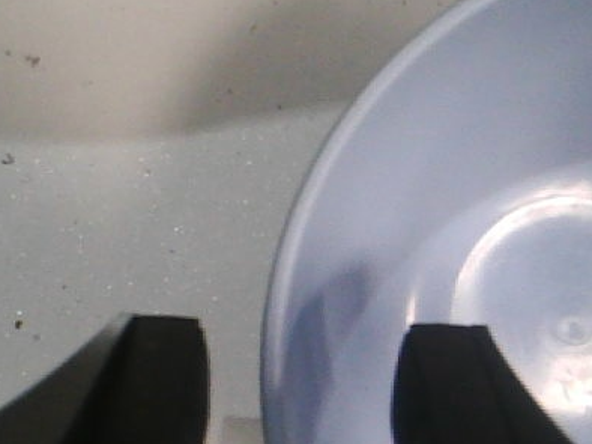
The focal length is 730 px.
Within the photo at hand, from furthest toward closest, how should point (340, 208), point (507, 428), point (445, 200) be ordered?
1. point (445, 200)
2. point (340, 208)
3. point (507, 428)

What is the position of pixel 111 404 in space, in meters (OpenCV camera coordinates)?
(-0.023, 0.023, 0.095)

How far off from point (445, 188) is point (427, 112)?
0.090 ft

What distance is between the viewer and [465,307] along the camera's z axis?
0.165 metres

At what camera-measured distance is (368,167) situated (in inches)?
5.05

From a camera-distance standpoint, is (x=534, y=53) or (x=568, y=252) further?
(x=568, y=252)

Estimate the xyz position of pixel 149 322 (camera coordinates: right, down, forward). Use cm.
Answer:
(-2.2, 1.5, 11.3)

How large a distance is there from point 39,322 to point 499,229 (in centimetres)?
10.5

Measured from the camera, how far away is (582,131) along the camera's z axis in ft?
0.507

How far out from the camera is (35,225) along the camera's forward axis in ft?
0.550

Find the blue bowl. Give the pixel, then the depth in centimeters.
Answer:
(574, 310), 16.6 centimeters

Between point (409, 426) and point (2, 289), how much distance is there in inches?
4.15

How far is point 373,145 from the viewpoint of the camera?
0.408 feet

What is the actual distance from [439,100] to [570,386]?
0.077m

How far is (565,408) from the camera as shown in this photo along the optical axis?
166 millimetres

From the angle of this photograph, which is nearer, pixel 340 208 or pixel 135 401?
pixel 135 401

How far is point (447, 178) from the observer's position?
153 mm

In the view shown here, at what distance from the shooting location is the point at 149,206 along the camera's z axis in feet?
0.551
